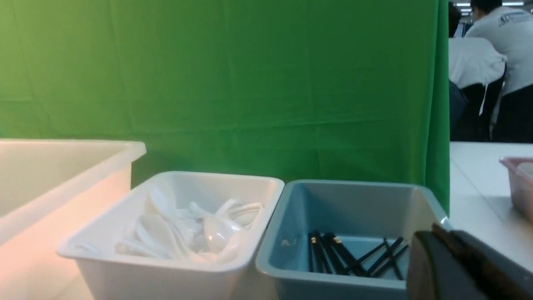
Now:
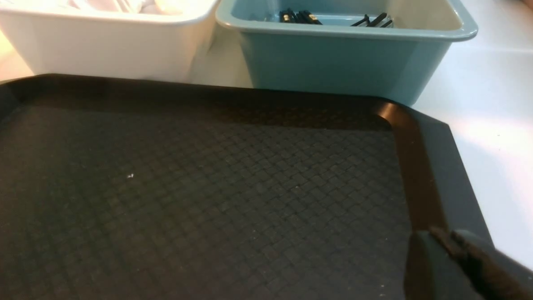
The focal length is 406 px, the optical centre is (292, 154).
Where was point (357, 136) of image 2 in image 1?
out of view
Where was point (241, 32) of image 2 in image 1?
[276, 279]
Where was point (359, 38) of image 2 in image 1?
[375, 290]
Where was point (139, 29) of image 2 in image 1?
[192, 274]
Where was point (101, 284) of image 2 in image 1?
out of view
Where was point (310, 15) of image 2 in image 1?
[335, 237]
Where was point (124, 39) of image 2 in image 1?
[177, 281]
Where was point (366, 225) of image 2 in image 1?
out of view
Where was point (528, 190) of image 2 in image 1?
out of view
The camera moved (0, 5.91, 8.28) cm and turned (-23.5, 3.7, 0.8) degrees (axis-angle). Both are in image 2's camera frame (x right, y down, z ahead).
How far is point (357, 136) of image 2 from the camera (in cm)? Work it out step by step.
Same point in image 1: out of view, so can't triangulate
Depth ≈ 38.7 cm
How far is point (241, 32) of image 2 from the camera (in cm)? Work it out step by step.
Same point in image 1: (276, 279)
Lens distortion: small
Without the rotation = (276, 279) rotated by (23.5, -3.7, -0.8) degrees = (251, 109)
Shift in y = 109 - 32 = 77 px
Pixels from centre = 109 - 154 = -45 px
Depth = (focal length · move down - pixels from centre · move ahead) / shift = (406 · 5.91 - (-45) · 8.28) / 77 = (2399.46 - (-372.6)) / 77 = 2772.06 / 77 = 36.0 cm
